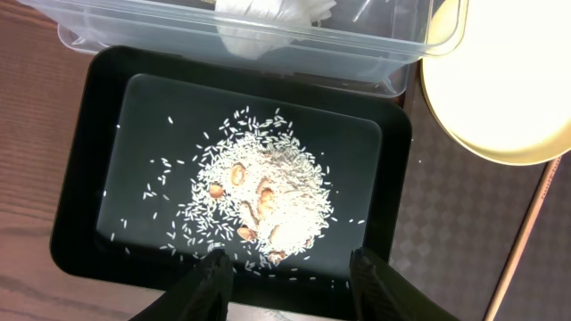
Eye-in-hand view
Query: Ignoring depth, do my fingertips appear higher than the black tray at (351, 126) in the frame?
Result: no
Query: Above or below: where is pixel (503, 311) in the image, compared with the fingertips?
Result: below
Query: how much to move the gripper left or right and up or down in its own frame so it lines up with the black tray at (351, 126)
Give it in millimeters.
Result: right 62, then down 20
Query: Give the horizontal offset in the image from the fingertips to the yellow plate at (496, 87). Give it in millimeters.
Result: right 209
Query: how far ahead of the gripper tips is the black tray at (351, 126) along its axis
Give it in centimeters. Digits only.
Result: 19.5
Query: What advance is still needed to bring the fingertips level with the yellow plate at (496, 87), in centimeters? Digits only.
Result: 21.9
